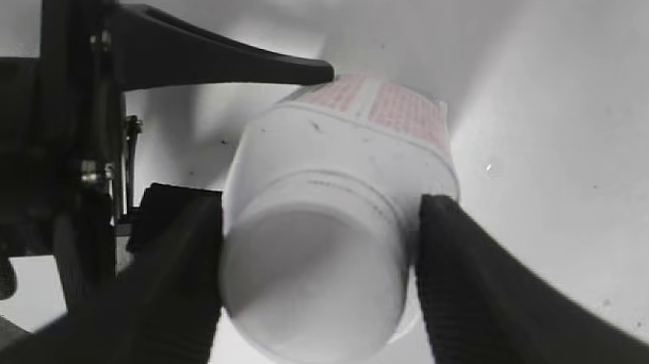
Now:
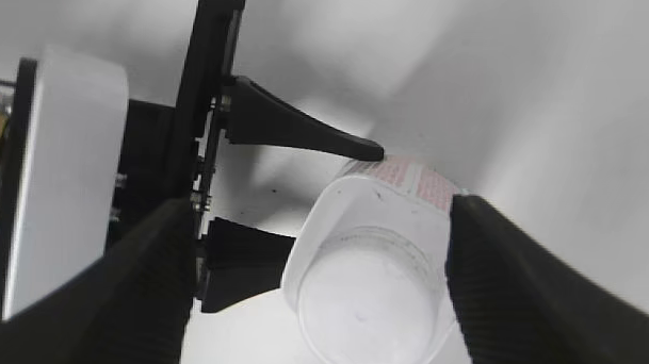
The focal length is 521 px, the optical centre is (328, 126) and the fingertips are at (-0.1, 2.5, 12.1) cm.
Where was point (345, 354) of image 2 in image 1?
[290, 344]
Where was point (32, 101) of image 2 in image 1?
out of view
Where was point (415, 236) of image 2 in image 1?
[369, 174]
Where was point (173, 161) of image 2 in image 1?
[49, 126]
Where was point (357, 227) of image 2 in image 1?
[291, 173]
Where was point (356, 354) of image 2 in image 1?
[303, 346]
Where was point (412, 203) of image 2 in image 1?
[363, 130]
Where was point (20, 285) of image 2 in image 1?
out of view
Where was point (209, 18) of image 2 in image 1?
out of view
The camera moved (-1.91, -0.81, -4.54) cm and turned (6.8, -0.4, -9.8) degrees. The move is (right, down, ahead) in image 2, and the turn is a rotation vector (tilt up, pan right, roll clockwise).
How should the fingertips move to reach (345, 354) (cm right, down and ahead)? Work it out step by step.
In image 1: (290, 344)
Lens distortion: small
Corrected for the turn = (290, 344) rotated by (-6.8, 0.4, 9.8) degrees = (247, 410)
Parallax in x = 247 - 345 = -98 px
Pixels from centre = 247 - 328 = -81 px
Depth = (focal length * move right - pixels from centre * move ahead) / parallax = (521 * (-1.91) - (-81) * (-4.54)) / (-98) = (-995.11 - 367.74) / (-98) = -1362.85 / (-98) = 13.9 cm
Right of the camera = (x - centre x) * depth / focal length = (345 - 328) * 13.9 / 521 = 0.5 cm
Down from the camera = (y - centre y) * depth / focal length = (354 - 126) * 13.9 / 521 = 6.1 cm
Offset = (right, down, depth) - fingertips = (0.5, 6.1, 13.9) - (-0.1, 2.5, 12.1) = (0.6, 3.6, 1.8) cm
Would closing now pinch that exact spot? no
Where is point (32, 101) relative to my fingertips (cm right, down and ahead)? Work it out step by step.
In image 1: out of view, so can't triangulate
Depth ~ 12.5 cm
Right of the camera = (x - centre x) * depth / focal length = (32 - 328) * 12.5 / 521 = -7.1 cm
Down from the camera = (y - centre y) * depth / focal length = (101 - 126) * 12.5 / 521 = -0.6 cm
Offset = (right, down, depth) - fingertips = (-7.1, -0.6, 12.5) - (-0.1, 2.5, 12.1) = (-7.0, -3.1, 0.4) cm
Would closing now pinch that exact spot? no
